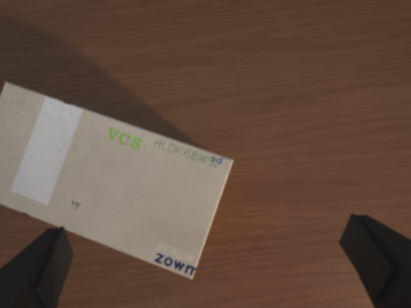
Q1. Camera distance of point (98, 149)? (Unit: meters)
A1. 0.16 meters

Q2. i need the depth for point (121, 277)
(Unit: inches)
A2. 9 inches

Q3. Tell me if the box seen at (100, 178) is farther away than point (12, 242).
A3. no

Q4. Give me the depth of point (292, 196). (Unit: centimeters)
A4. 23 centimeters

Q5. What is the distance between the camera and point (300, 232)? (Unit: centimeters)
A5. 23 centimeters

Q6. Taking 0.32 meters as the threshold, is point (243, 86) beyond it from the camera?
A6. no

